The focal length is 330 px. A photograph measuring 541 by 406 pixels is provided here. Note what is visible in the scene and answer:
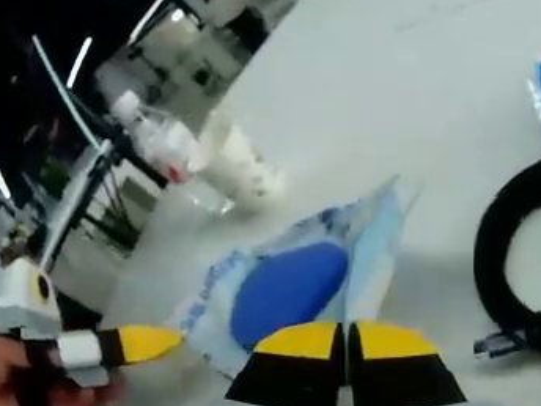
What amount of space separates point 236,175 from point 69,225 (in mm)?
372

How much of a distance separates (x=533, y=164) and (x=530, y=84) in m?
0.06

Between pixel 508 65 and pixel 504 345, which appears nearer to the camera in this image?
pixel 504 345

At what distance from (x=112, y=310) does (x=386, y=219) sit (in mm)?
510

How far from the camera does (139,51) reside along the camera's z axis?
418.1 cm

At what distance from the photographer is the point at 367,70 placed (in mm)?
367

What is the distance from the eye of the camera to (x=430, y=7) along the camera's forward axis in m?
0.36

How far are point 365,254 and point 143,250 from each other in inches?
18.87

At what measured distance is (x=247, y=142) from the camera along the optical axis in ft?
1.03

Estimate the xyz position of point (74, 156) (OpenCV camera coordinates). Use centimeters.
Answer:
(-40.0, -7.7, 58.5)

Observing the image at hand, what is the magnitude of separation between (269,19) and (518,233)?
9.959ft

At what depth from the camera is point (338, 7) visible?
2.086ft

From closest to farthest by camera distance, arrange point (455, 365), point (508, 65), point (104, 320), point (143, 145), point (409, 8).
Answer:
point (455, 365)
point (508, 65)
point (143, 145)
point (409, 8)
point (104, 320)

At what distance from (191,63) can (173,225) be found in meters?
4.11

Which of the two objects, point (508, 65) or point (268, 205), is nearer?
point (508, 65)

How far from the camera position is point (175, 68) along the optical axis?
4.16m

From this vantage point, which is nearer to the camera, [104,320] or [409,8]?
[409,8]

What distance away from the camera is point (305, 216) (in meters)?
0.29

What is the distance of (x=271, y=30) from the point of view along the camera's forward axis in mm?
2765

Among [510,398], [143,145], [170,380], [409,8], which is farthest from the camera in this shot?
[409,8]

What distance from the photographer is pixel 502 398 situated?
0.11 metres

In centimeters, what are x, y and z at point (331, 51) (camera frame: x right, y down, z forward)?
(9.1, -24.3, 48.8)

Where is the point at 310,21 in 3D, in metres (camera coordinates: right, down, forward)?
(0.082, -0.429, 0.702)
